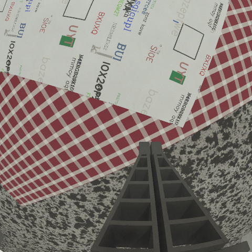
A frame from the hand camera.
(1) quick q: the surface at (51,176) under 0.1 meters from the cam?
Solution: no
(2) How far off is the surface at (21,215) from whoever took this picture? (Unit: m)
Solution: Looking through the camera, the surface at (21,215) is about 1.236 meters away.
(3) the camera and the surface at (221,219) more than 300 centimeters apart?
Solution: no
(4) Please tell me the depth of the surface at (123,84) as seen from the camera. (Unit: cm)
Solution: The estimated depth of the surface at (123,84) from the camera is 16.5 centimeters.
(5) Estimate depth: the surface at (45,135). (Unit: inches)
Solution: The camera sees the surface at (45,135) at a depth of 7.4 inches.
